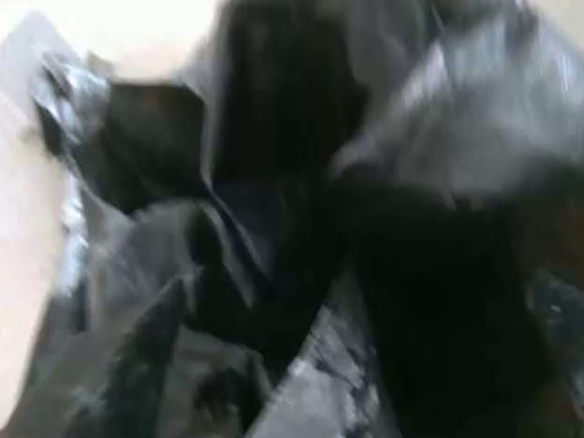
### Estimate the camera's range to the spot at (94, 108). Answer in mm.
291 mm.

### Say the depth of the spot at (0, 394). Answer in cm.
27.1 cm.

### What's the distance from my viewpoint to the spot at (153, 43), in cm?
31.8 cm.

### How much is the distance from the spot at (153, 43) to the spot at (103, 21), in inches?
1.3 in.

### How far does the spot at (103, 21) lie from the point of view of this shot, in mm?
311 mm.

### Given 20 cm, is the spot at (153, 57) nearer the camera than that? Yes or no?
No.

